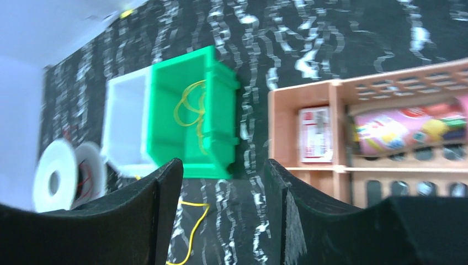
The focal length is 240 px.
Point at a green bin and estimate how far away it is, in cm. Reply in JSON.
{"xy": [186, 147], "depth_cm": 41.9}
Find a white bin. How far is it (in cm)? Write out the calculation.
Location: (124, 152)
Opposite edges: (123, 76), (130, 177)
Size in pixels = √((130 - 123)² + (177 - 76)²) = 101 px
Actual size ≈ 18.5 cm
Depth = focal length · actual size / size in pixels = 240 · 18.5 / 101 = 44.0 cm
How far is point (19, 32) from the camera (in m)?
0.67
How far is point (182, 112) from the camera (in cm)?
41.9
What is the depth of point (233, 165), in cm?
37.0
